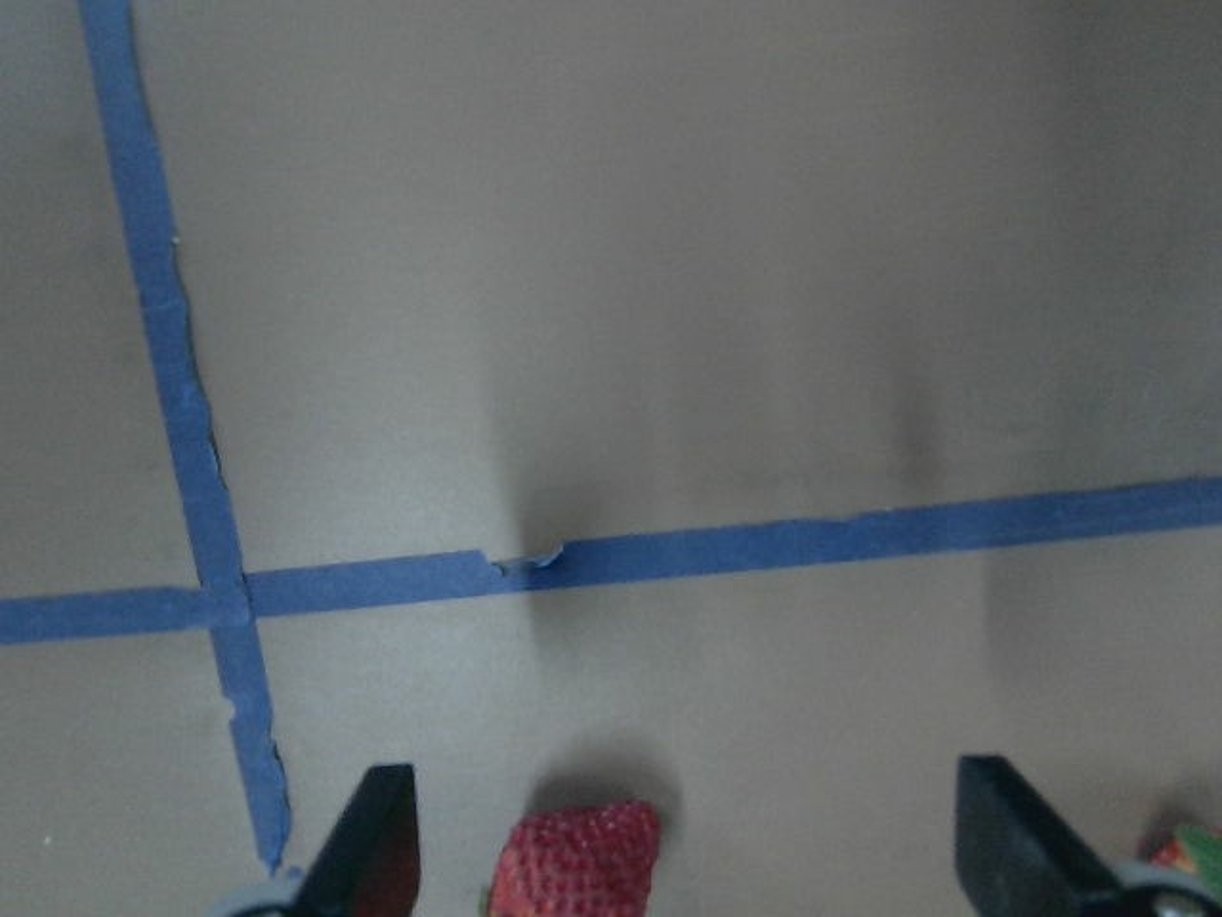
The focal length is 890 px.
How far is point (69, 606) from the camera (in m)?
0.18
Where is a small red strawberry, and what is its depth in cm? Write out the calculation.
Position in the image: (569, 860)
Endpoints: (499, 858), (655, 858)
Span in pixels = 655 − 499 = 156 px
Actual span ≈ 3.1 cm
Distance from the camera = focal length × actual span / span in pixels = 890 × 3.1 / 156 = 17.7 cm
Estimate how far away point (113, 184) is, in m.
0.17
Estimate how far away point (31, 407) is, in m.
0.17
